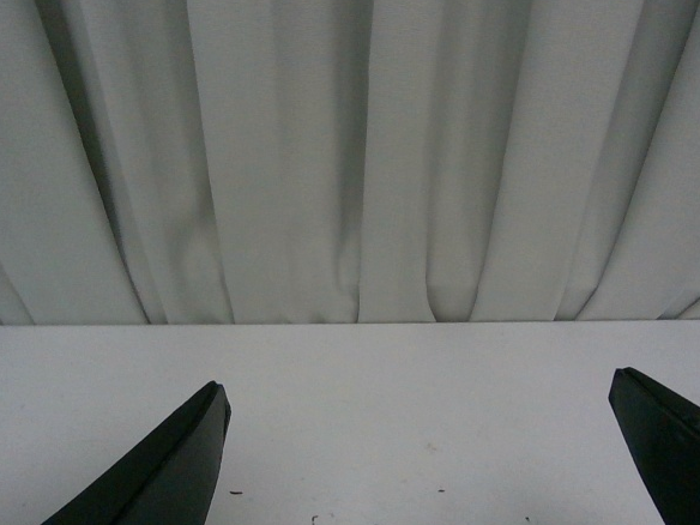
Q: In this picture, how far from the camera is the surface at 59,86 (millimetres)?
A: roughly 421 mm
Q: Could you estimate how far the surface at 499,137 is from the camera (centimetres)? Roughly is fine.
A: roughly 44 cm
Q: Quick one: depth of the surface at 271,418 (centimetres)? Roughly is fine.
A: roughly 44 cm
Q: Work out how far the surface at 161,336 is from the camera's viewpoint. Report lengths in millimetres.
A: roughly 544 mm
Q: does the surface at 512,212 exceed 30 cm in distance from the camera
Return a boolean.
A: true
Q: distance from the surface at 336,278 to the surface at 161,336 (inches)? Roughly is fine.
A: roughly 8 in
